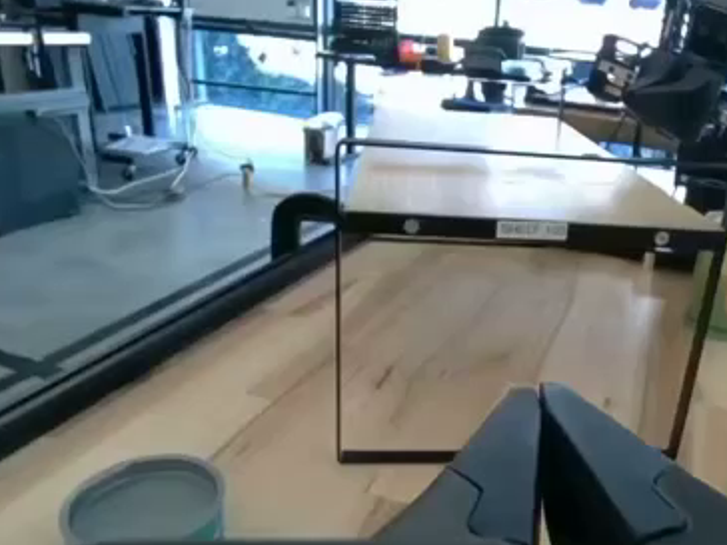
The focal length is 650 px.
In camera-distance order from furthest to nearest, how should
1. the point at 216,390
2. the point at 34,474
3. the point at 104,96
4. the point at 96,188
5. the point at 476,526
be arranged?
the point at 104,96 > the point at 96,188 > the point at 216,390 > the point at 34,474 > the point at 476,526

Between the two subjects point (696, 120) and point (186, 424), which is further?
point (696, 120)

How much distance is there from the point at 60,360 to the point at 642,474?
7.935 ft

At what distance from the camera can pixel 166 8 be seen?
4280 millimetres

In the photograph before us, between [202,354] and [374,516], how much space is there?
0.681 feet

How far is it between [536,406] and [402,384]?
36.2 centimetres

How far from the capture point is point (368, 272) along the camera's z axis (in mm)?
646

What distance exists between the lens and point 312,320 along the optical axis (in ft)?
1.78

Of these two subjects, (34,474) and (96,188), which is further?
(96,188)

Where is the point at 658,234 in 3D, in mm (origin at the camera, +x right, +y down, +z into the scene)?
(151, -20, 314)

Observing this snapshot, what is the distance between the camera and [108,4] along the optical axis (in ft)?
13.19

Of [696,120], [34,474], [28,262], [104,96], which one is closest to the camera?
[34,474]

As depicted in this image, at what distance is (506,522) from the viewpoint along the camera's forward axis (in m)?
0.06

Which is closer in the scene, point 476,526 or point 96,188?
point 476,526

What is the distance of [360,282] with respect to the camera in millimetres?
617

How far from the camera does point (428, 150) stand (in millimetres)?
464

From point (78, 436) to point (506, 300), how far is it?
355mm

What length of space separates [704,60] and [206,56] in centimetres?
447.5

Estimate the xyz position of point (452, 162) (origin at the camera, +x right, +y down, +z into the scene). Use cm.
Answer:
(6.1, -7.4, 43.6)

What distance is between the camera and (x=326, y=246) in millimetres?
667

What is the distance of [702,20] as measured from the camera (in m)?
0.50

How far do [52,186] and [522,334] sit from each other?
11.362 ft

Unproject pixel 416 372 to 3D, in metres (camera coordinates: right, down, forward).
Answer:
(0.039, 0.072, 0.464)
